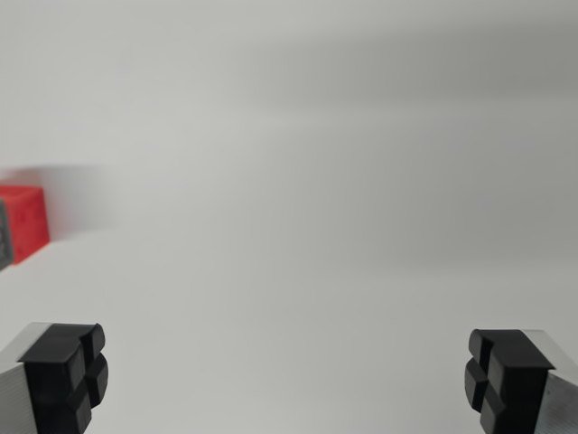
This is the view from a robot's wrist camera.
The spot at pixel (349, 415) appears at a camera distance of 47 cm.
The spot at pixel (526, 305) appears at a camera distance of 43 cm.
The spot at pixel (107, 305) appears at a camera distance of 44 cm.
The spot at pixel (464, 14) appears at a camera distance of 36 cm.
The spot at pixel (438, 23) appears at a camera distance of 36 cm.
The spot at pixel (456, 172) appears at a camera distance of 39 cm.
